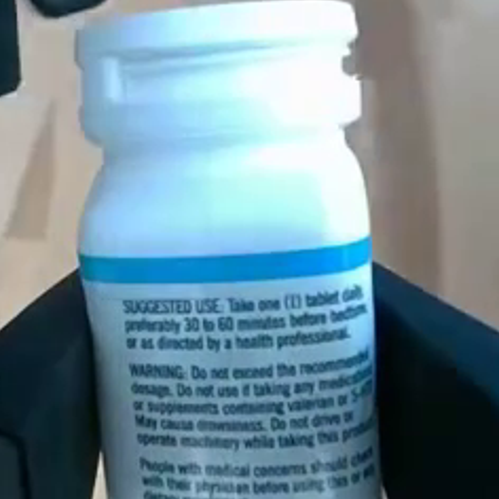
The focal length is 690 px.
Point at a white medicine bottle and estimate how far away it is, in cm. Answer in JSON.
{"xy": [220, 216], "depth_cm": 7.9}
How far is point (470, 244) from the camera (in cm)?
43.6
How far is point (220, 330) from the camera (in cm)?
7.8
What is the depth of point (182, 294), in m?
0.079
